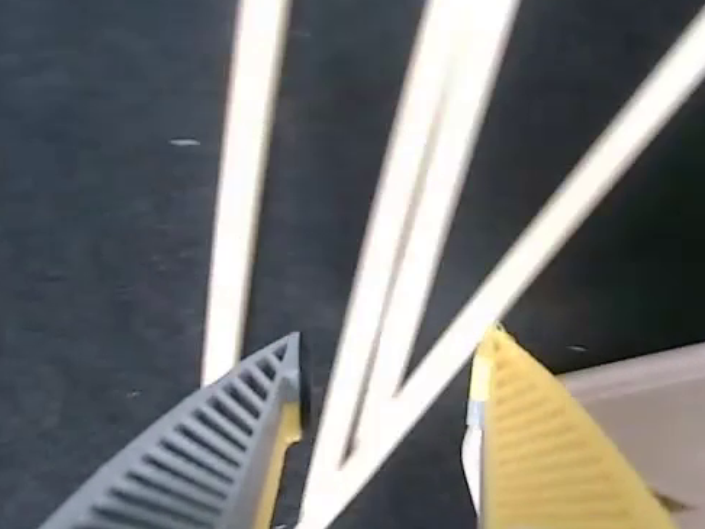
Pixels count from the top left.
Of the spot at pixel column 341, row 44 and the spot at pixel column 298, row 486, the more remote from the camera is the spot at pixel column 298, row 486.
The segment joining the black tablecloth @ column 36, row 132 and the spot at pixel column 665, row 0 has a length of 113mm.
The camera sees the spot at pixel column 602, row 235 at a depth of 130mm.
From the lens, the black tablecloth @ column 36, row 132 is about 120mm away.
The camera sees the spot at pixel column 13, row 116 at a depth of 119mm.
Along the camera's viewing axis, the spot at pixel column 257, row 25 is 113mm out.
The distance between the lens and the spot at pixel column 665, row 0 is 112mm.
